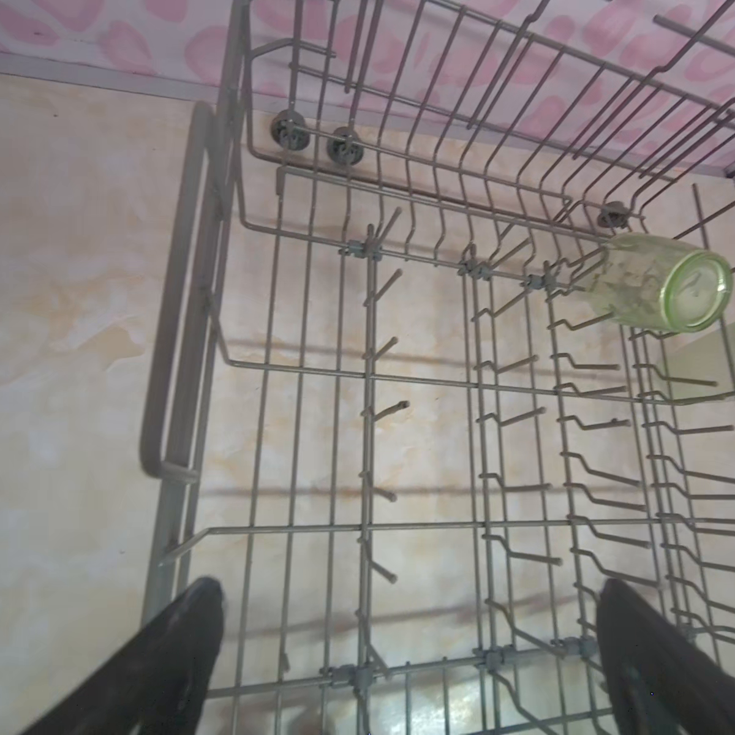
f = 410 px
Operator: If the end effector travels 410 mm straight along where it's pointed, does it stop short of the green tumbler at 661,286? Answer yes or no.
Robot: No
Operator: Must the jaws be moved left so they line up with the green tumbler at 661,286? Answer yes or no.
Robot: No
